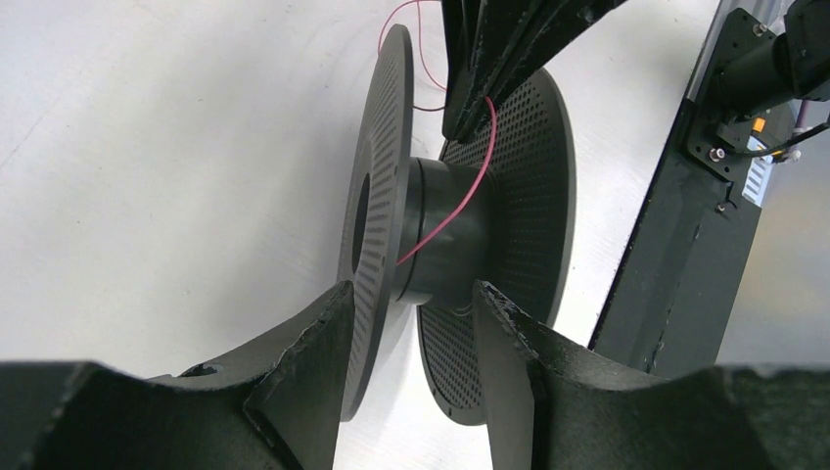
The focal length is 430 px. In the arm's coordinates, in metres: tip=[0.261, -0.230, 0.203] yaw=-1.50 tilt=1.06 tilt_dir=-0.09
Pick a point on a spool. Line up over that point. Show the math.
Spool: at (502, 244)
Where the gripper would land: (356, 299)
Gap right in the picture: about 0.047 m
Gap up in the picture: about 0.022 m
Picture right, in the arm's axes = (cos(yaw), sin(yaw)) = (cos(-1.50), sin(-1.50)) = (0.071, -0.997)
Picture up, in the arm's axes = (-sin(yaw), cos(yaw)) = (0.997, 0.071)
Move = gap right * picture right + gap up * picture up = 0.047 * (0.071, -0.997) + 0.022 * (0.997, 0.071) = (0.025, -0.045) m
Goal = tip + move = (0.261, -0.230) + (0.025, -0.045) = (0.286, -0.275) m
Distance to move = sqrt(0.025^2 + (-0.045)^2) = 0.051 m
Lined up already (within 0.02 m)? 0.051 >= 0.02, so no
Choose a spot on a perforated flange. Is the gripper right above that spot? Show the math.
Perforated flange: at (531, 166)
Where the gripper would land: (356, 299)
Gap right in the picture: about 0.051 m
Gap up in the picture: about 0.052 m
Picture right, in the arm's axes = (cos(yaw), sin(yaw)) = (cos(-1.50), sin(-1.50)) = (0.071, -0.997)
Picture up, in the arm's axes = (-sin(yaw), cos(yaw)) = (0.997, 0.071)
Move = gap right * picture right + gap up * picture up = 0.051 * (0.071, -0.997) + 0.052 * (0.997, 0.071) = (0.055, -0.047) m
Goal = tip + move = (0.261, -0.230) + (0.055, -0.047) = (0.316, -0.277) m
Distance to move = sqrt(0.055^2 + (-0.047)^2) = 0.072 m
Lined up (within 0.02 m)? 0.072 >= 0.02, so no
